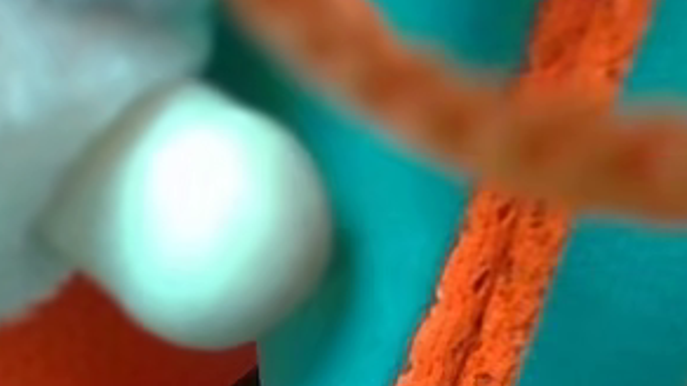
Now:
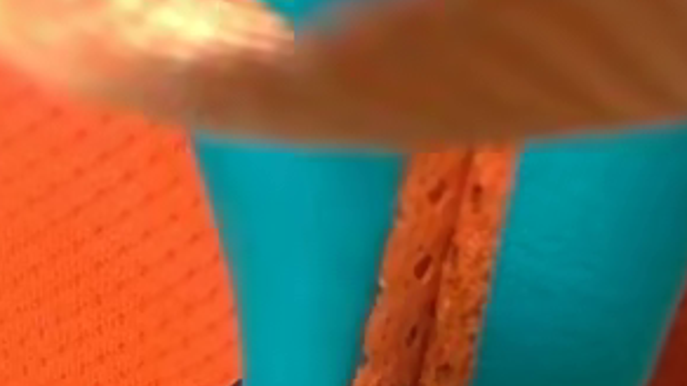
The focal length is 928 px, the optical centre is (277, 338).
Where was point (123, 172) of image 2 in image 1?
hidden
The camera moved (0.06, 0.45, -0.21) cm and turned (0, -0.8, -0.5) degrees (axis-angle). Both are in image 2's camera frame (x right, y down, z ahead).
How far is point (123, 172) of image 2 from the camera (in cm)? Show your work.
Match in image 1: hidden, so can't triangulate
Depth ≈ 11.2 cm
